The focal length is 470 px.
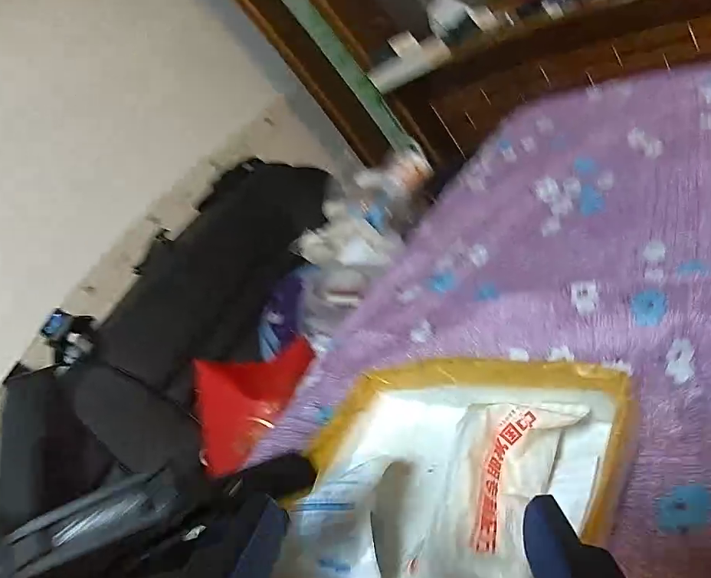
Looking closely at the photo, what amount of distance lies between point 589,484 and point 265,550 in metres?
0.161

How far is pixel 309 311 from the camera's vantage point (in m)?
1.034

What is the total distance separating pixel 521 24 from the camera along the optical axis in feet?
3.180

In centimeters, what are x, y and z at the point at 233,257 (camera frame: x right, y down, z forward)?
(-32.7, -9.0, 124.7)

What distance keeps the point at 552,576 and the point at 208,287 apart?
119.6 cm

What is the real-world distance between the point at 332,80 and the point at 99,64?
790 millimetres

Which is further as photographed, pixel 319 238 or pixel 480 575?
pixel 319 238

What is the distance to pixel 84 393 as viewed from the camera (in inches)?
37.79

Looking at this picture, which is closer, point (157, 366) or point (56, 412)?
point (56, 412)

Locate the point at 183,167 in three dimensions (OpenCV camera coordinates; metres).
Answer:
(-0.551, -0.406, 1.424)

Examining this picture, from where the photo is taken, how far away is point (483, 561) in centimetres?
15.4

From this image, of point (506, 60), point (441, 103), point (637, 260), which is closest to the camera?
point (637, 260)

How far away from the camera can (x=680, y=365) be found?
7.80 inches

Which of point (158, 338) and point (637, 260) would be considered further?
point (158, 338)

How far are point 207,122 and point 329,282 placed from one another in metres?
0.858

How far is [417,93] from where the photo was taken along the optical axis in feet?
4.293

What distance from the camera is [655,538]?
0.146 meters

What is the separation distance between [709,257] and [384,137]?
1.484 m

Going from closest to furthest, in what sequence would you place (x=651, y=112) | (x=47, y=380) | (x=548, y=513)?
(x=548, y=513), (x=47, y=380), (x=651, y=112)

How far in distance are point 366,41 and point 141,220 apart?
2.774 ft

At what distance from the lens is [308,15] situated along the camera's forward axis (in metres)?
1.397

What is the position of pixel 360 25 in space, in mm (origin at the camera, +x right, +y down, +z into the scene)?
(-4, -814, 1292)

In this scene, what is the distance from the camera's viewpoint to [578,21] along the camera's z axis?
871mm
